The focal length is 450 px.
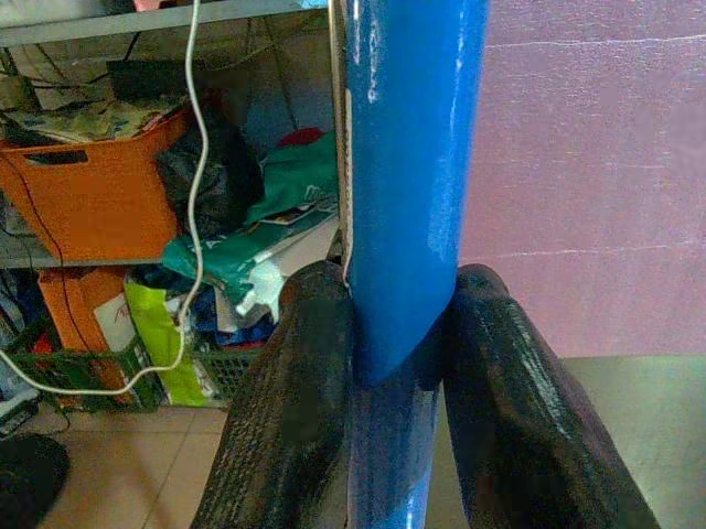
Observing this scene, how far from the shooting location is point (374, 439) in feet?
0.31

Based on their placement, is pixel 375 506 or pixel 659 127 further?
pixel 659 127

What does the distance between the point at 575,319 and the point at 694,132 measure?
0.19 meters

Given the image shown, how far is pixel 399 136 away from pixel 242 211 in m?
0.73

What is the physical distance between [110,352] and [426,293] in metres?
0.97

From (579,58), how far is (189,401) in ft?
3.14

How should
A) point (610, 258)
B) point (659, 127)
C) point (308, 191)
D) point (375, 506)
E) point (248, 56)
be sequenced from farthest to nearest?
point (248, 56) → point (308, 191) → point (610, 258) → point (659, 127) → point (375, 506)

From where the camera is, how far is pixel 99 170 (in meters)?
0.67

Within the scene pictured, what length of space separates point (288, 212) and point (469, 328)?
2.376 ft

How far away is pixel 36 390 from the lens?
40.89 inches

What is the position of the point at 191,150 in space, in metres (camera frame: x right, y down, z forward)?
(-0.260, -0.176, 0.714)

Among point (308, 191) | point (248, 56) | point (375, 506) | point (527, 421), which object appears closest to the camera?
point (527, 421)

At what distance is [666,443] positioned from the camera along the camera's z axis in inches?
21.39

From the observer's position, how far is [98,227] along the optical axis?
0.73 m

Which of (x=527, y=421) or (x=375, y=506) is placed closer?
(x=527, y=421)

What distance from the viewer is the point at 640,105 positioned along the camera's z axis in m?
0.34

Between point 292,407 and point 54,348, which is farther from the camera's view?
point 54,348

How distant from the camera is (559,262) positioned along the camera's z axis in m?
0.41

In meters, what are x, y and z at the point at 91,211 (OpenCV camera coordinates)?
(-0.419, -0.078, 0.710)

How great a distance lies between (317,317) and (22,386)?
1241mm

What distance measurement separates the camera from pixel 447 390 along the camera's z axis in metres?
0.09

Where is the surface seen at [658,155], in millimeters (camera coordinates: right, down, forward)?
(247, -84, 360)

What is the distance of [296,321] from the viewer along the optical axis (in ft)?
0.23
